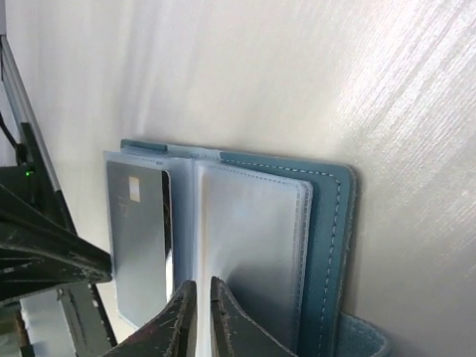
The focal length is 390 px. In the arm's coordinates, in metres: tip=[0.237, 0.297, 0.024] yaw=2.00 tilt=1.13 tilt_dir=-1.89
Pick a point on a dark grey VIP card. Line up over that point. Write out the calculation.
Dark grey VIP card: pixel (137, 189)
Spot straight below the gripper: (229, 282)
Offset right in the image ≈ -0.049 m
Offset up in the image ≈ 0.033 m
Image right, in the arm's axes = (cos(yaw), sin(yaw)) = (cos(2.00), sin(2.00)) = (-0.416, 0.909)
Image up, in the arm's axes = (-sin(yaw), cos(yaw)) = (-0.909, -0.416)
Move = offset right · image right + offset up · image up = -0.049 · (-0.416, 0.909) + 0.033 · (-0.909, -0.416) = (-0.010, -0.058) m
Target = tip + move = (0.237, 0.297) + (-0.010, -0.058) = (0.227, 0.239) m
Length of the move = √((-0.010)² + (-0.058)²) = 0.059 m
Lined up before moving (within 0.02 m)? 0.059 ≥ 0.02, so no
